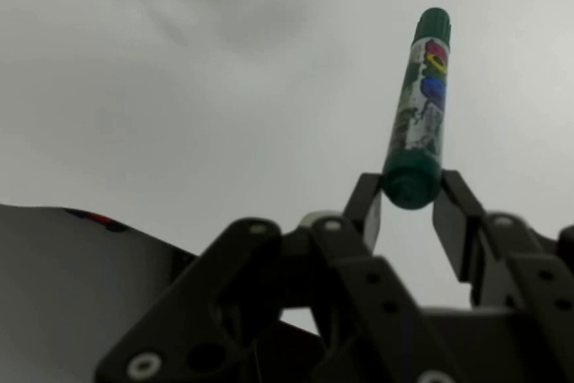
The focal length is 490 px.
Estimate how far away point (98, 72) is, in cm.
34.8
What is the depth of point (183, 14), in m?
0.34
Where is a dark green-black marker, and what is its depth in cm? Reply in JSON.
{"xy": [413, 161], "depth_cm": 15.4}
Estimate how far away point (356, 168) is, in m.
0.43
